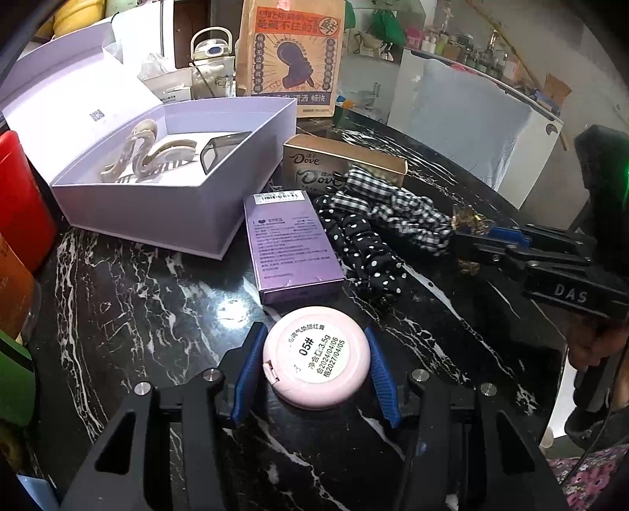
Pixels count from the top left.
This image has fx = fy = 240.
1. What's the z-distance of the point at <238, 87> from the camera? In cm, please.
Roughly 30.7 centimeters.
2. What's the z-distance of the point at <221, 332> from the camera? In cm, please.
Roughly 12.6 centimeters.
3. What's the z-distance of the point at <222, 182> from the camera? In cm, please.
Roughly 13.8 centimeters.
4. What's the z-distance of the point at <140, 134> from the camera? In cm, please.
Roughly 18.2 centimeters.
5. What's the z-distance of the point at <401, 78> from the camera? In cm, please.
Roughly 125.2 centimeters.
